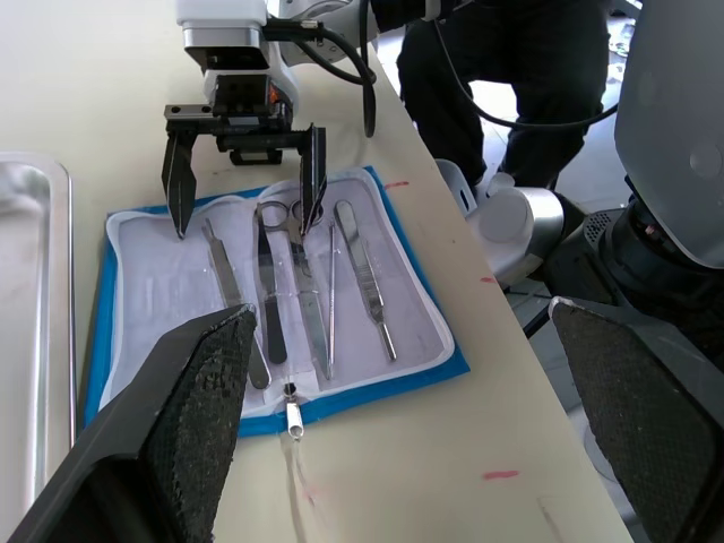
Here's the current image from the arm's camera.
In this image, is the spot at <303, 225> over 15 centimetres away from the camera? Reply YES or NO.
YES
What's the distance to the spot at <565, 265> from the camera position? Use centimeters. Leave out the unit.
44.7
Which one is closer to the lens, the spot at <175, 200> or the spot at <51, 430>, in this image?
spot at <51, 430>
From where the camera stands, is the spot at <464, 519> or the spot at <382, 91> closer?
spot at <464, 519>
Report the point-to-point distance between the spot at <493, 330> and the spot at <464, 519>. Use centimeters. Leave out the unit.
9.8
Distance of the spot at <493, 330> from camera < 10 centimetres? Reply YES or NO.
NO
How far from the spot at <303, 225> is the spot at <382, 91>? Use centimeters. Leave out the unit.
17.7
